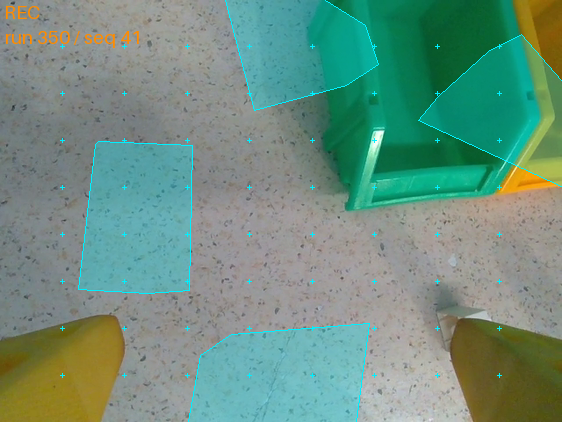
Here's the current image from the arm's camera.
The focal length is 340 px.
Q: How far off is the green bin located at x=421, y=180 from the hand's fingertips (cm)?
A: 18.4 centimetres
